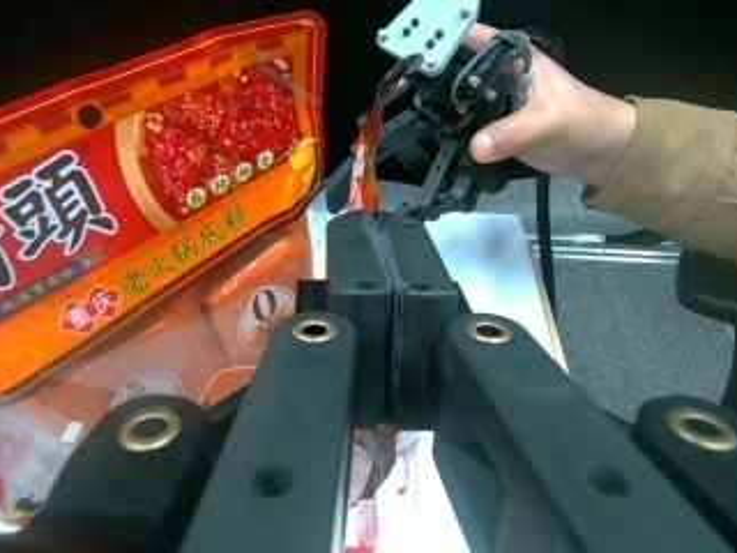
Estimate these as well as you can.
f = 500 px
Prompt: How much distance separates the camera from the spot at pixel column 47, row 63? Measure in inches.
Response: I'd estimate 41.3 inches.

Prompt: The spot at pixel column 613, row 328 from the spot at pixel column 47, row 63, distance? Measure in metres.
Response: Approximately 1.404 metres.

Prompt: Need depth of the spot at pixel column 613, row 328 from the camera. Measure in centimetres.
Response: Maybe 118.2 centimetres.

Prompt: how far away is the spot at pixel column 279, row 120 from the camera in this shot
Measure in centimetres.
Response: The camera is 20.6 centimetres from the spot at pixel column 279, row 120.

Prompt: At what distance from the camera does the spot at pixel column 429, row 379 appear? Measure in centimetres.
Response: Maybe 9.2 centimetres.

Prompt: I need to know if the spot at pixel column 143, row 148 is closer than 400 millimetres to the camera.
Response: yes

